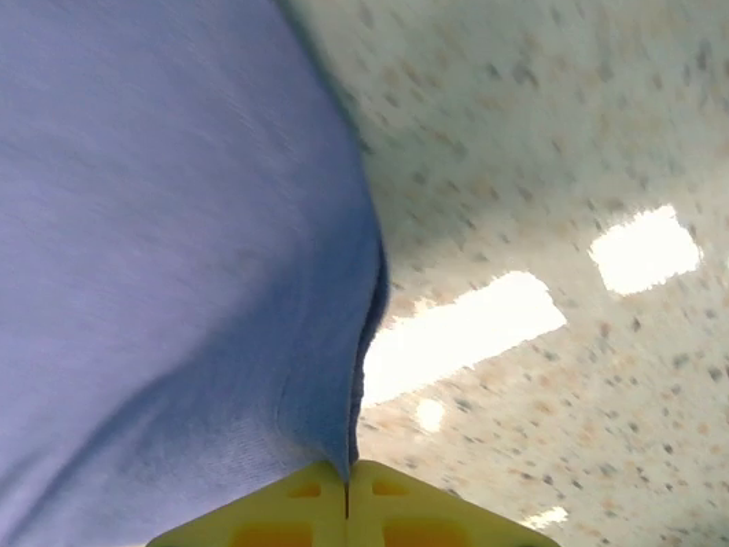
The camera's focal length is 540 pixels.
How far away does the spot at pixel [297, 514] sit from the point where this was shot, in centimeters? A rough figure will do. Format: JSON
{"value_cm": 7}
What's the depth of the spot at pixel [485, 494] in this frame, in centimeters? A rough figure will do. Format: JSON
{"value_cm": 15}
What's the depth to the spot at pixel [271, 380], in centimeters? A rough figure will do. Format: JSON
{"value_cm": 15}
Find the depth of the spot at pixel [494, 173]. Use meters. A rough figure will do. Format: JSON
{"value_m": 0.12}
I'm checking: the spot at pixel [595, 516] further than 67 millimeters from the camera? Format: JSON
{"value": true}
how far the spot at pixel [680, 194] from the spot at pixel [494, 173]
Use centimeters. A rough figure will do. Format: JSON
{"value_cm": 4}
